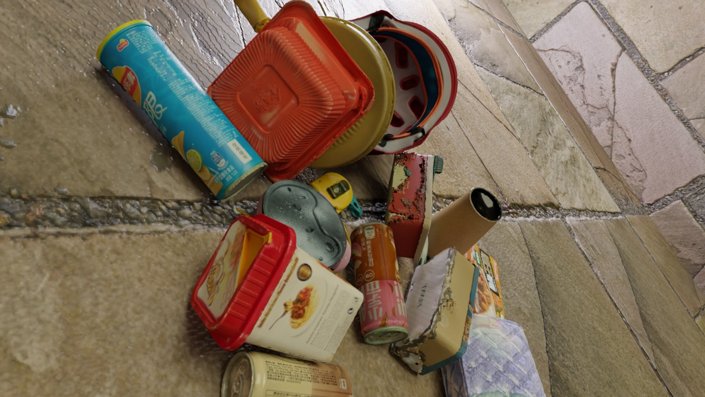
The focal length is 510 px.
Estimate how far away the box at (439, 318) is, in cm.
68.2
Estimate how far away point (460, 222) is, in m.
0.748
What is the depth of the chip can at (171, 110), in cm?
57.2
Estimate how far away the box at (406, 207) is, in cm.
75.9
